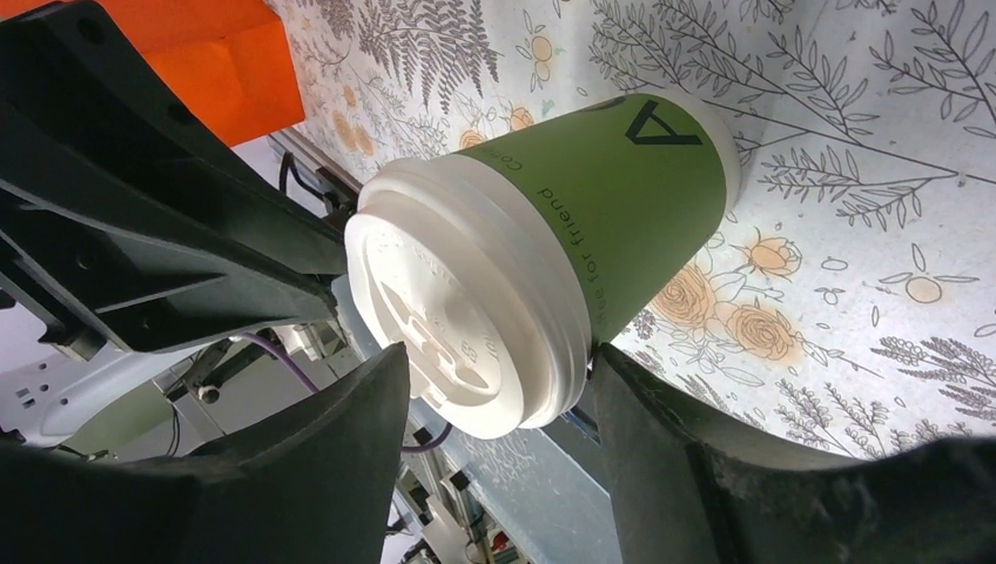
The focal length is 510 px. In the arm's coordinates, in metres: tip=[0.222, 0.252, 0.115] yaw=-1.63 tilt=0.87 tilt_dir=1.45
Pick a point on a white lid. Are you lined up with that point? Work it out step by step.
White lid: at (462, 294)
Where the gripper would land if it went straight down: (500, 350)
Gap right in the image ≈ 0.000 m
Gap up in the image ≈ 0.033 m
Image right, in the arm's axes = (cos(yaw), sin(yaw)) = (cos(-1.63), sin(-1.63)) = (-0.059, -0.998)
Image up, in the arm's axes = (-sin(yaw), cos(yaw)) = (0.998, -0.059)
Move = gap right × image right + gap up × image up = 0.000 × (-0.059, -0.998) + 0.033 × (0.998, -0.059) = (0.033, -0.002) m
Goal = tip + move = (0.222, 0.252) + (0.033, -0.002) = (0.255, 0.250) m
Distance to move = √(0.033² + (-0.002)²) = 0.033 m
Lined up (within 0.02 m)? 0.033 ≥ 0.02, so no
